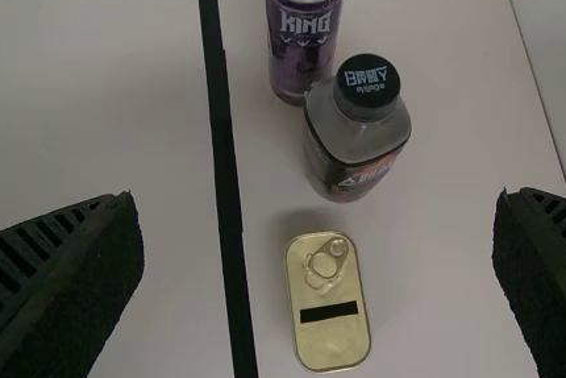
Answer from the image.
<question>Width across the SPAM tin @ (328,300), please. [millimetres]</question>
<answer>53 mm</answer>
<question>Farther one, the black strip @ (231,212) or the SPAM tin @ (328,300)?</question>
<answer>the black strip</answer>
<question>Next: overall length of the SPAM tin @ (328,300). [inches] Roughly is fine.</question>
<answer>4 in</answer>
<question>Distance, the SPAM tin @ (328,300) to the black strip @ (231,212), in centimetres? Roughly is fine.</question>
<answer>12 cm</answer>
